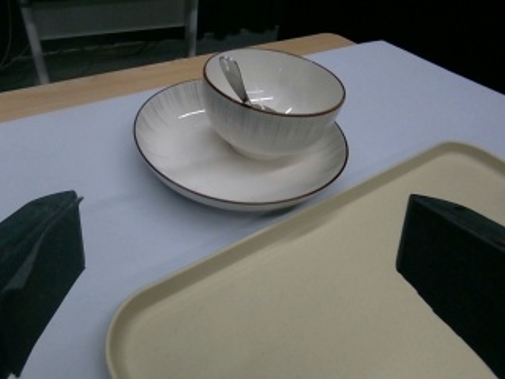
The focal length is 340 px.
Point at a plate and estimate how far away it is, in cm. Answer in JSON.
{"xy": [231, 182], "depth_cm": 28.1}
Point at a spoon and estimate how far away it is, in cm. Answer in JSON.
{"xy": [226, 62], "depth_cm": 30.4}
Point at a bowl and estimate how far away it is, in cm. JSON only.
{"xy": [292, 84], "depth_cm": 31.3}
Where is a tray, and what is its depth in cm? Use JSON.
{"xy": [297, 305], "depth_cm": 21.1}
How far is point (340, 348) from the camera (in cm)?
19.5
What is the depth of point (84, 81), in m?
0.43
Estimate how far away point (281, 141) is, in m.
0.25
